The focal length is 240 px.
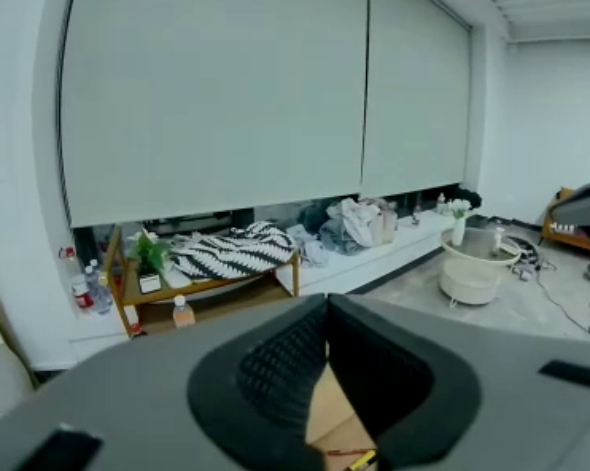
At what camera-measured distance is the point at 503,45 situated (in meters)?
1.822

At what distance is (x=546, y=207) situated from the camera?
2303 millimetres

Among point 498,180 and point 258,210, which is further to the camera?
point 498,180

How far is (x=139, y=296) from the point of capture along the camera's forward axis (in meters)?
0.747

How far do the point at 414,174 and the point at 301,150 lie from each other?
1189 millimetres

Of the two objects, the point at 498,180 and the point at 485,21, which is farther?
the point at 498,180

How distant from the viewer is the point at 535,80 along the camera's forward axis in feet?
6.063

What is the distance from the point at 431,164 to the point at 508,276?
130.3 cm

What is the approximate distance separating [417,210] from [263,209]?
1.305 m

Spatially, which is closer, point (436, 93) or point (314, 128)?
point (314, 128)

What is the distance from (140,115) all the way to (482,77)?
3199 millimetres

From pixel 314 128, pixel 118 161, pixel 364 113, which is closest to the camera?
pixel 118 161

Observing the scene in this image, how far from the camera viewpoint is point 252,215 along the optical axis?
1448 millimetres

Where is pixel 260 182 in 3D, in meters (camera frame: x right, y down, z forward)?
(-0.196, -0.287, 1.301)

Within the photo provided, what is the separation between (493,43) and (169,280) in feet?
12.399

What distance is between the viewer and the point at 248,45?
0.977m

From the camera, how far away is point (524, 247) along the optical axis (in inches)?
74.97

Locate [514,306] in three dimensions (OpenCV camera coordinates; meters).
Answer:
(1.633, 0.640, 1.436)

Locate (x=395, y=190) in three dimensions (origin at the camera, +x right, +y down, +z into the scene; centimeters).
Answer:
(83.4, -36.0, 187.4)

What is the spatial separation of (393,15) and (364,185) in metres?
1.379

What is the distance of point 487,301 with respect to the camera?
1477 mm

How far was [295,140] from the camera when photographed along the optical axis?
1303 mm

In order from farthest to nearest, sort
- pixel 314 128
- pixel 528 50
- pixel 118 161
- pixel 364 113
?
pixel 528 50 → pixel 364 113 → pixel 314 128 → pixel 118 161
